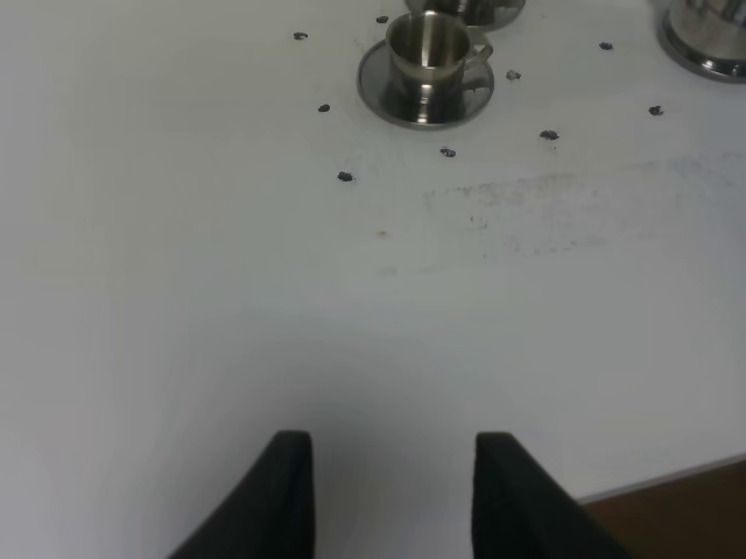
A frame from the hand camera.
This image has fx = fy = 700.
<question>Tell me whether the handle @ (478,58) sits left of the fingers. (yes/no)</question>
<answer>No.</answer>
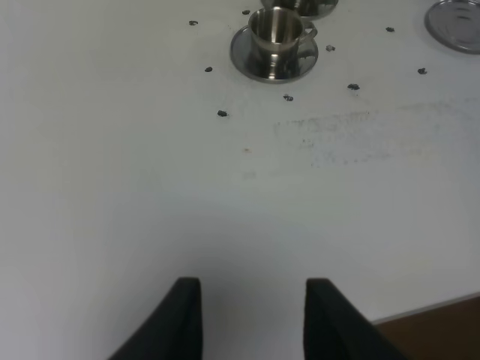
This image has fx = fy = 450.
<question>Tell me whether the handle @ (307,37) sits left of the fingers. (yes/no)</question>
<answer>No.</answer>
